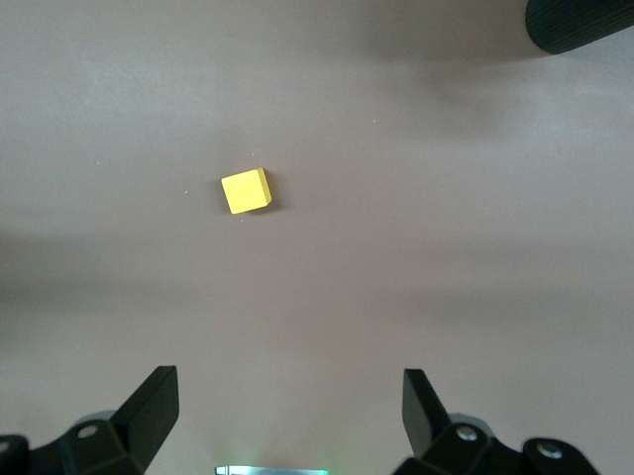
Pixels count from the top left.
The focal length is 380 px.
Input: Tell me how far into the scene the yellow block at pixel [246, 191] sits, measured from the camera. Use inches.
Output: ~19.8 inches
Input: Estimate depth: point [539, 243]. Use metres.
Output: ~0.555 metres
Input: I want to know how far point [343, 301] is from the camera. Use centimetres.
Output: ~58.4 centimetres
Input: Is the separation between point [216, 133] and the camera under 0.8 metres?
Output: yes
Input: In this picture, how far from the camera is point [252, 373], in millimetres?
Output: ~616 millimetres
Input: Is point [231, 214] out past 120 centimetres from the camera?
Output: no
